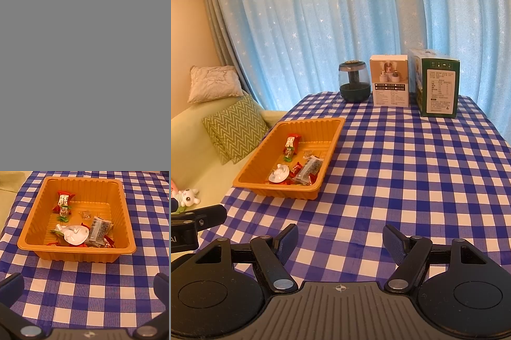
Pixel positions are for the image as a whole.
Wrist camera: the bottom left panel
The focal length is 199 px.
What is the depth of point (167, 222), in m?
0.51
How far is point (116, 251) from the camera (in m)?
0.34
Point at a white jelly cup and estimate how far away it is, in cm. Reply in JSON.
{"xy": [75, 234], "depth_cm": 40.4}
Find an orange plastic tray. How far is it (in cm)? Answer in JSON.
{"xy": [31, 241], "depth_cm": 37.8}
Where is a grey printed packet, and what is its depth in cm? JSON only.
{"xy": [99, 229], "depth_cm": 44.4}
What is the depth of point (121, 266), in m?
0.40
